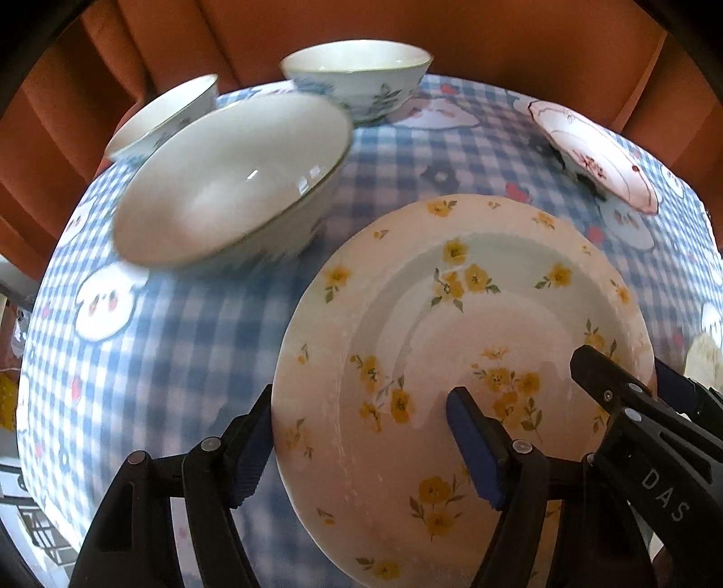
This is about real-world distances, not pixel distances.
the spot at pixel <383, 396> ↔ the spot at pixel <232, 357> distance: 8 cm.
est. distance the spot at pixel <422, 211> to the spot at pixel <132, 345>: 20 cm.
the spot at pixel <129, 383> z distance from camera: 13 cm.
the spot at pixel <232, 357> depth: 14 cm.
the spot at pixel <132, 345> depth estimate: 14 cm.
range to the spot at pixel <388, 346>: 12 cm.
